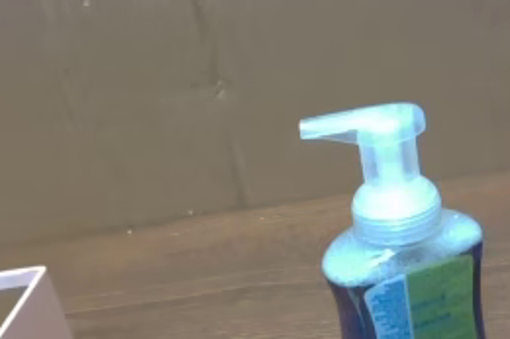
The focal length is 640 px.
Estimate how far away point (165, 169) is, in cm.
63.6
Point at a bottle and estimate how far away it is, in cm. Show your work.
Pixel: (403, 261)
Edge pixels: (326, 275), (480, 249)
Size in the image = √((480 − 326)² + (275 − 249)²) = 156 px
Physical size ≈ 7.8 cm
Distance = focal length × physical size ÷ size in the image = 640 × 7.8 ÷ 156 = 32.0 cm
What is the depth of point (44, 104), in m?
0.621
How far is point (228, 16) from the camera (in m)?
0.556
